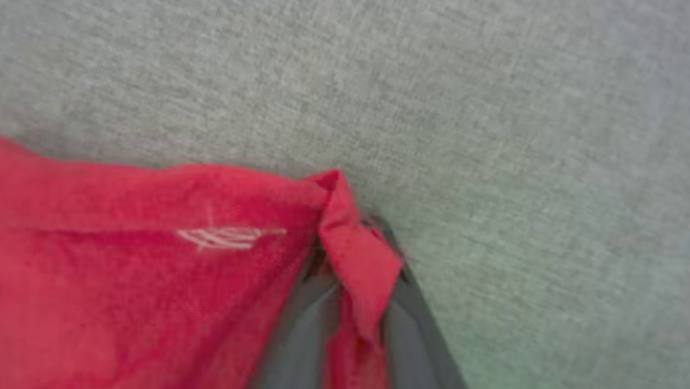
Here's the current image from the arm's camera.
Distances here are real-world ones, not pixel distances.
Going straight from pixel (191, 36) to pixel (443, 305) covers 9.1 cm.
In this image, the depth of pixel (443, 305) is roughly 9.5 cm.
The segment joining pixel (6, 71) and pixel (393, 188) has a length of 9.3 cm.
